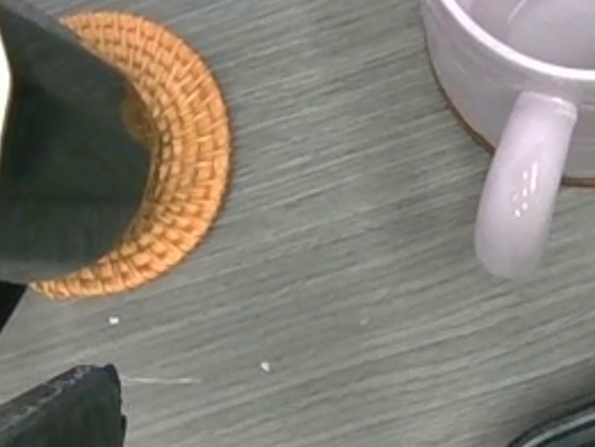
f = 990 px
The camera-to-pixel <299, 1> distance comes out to 34 centimeters.
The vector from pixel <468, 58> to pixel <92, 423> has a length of 14 centimeters.
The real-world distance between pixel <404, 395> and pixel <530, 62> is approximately 13 centimeters.
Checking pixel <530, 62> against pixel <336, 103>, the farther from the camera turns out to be pixel <336, 103>.
